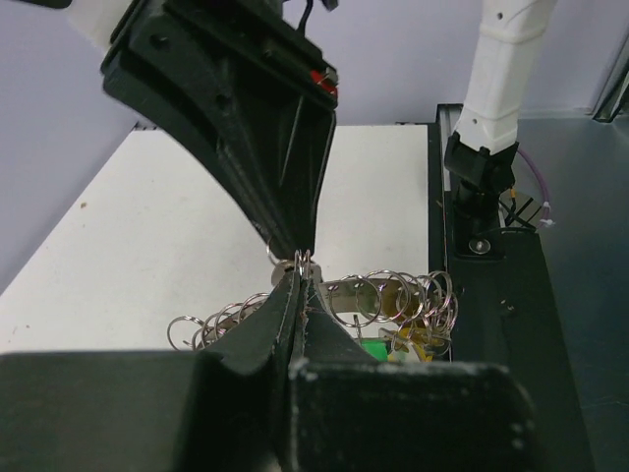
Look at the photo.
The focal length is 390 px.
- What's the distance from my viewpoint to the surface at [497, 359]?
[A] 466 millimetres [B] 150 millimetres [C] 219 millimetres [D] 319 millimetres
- [A]
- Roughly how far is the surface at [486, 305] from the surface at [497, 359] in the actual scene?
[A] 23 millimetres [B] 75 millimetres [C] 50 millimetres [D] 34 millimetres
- [B]
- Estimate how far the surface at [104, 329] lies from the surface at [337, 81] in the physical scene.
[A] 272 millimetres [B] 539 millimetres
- [B]
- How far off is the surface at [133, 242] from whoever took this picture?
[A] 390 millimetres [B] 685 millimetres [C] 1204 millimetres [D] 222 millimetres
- [B]
